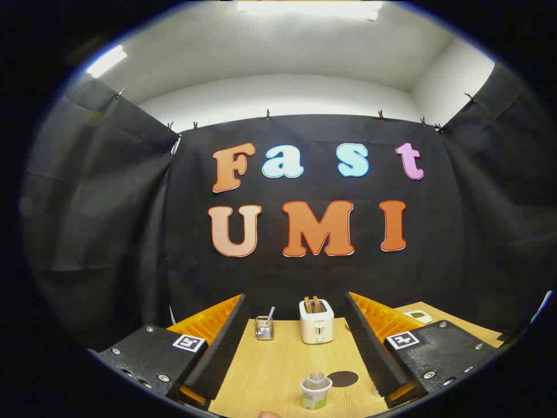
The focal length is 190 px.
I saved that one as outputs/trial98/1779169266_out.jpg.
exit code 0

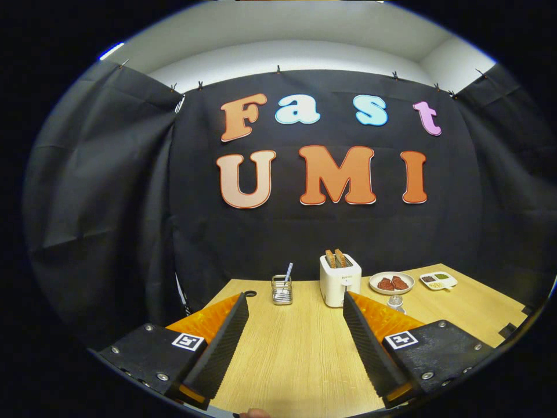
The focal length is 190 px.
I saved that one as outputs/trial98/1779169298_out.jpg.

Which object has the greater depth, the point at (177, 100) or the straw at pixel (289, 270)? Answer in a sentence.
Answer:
Checking the point at (177, 100) against the straw at pixel (289, 270), the farther from the camera turns out to be the point at (177, 100).
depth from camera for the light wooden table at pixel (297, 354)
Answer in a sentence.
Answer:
Along the camera's viewing axis, the light wooden table at pixel (297, 354) is 0.333 meters out.
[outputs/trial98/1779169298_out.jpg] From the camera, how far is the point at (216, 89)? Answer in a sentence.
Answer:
The estimated depth of the point at (216, 89) from the camera is 0.930 meters.
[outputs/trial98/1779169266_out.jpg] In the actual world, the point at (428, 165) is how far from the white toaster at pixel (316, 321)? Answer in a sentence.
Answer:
The segment joining the point at (428, 165) and the white toaster at pixel (316, 321) has a length of 1.252 meters.
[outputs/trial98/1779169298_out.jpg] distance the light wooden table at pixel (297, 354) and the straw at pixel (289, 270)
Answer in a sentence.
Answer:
The actual distance between the light wooden table at pixel (297, 354) and the straw at pixel (289, 270) is close to 0.376 meters.
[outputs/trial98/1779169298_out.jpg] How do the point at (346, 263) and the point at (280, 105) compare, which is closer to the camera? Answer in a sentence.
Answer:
Of the point at (346, 263) and the point at (280, 105), the one in front from the camera's view is the point at (346, 263).
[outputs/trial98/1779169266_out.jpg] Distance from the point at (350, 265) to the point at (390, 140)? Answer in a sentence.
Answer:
Measured point to point, the point at (390, 140) and the point at (350, 265) are 0.961 meters apart.
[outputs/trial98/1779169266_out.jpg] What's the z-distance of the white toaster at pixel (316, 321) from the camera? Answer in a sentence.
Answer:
The white toaster at pixel (316, 321) is at a depth of 0.533 meters.
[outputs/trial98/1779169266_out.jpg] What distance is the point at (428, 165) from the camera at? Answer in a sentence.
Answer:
The distance between the lens and the point at (428, 165) is 0.955 meters.
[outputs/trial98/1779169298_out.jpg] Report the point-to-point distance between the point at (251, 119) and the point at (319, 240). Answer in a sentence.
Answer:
The distance from the point at (251, 119) to the point at (319, 240) is 0.775 meters.
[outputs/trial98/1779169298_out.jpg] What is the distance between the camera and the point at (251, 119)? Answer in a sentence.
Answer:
The point at (251, 119) is at a depth of 0.895 meters.
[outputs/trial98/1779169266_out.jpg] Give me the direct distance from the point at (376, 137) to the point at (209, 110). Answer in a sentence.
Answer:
The point at (376, 137) and the point at (209, 110) are 1.433 meters apart.
